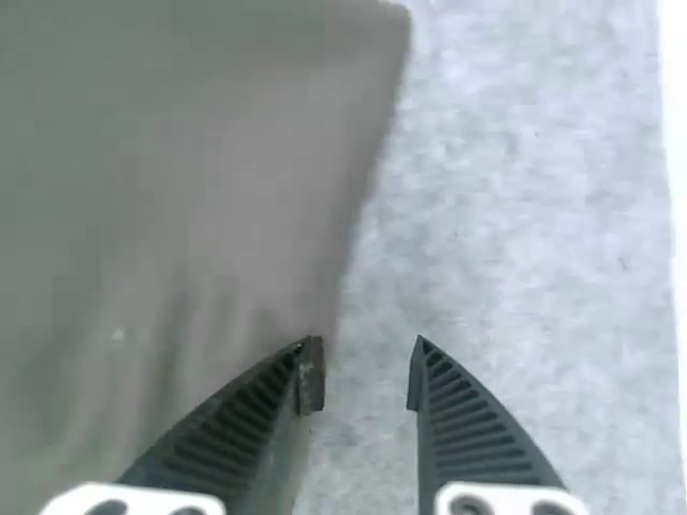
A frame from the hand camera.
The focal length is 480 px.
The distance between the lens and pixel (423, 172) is 176 millimetres.
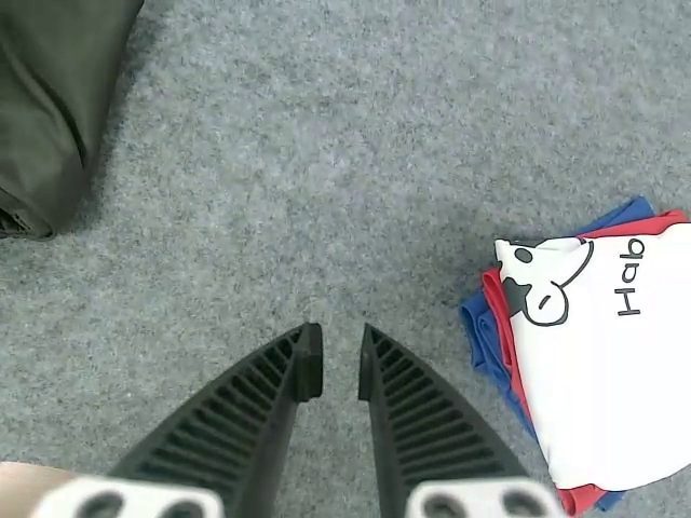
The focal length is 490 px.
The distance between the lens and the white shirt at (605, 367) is 280 millimetres.
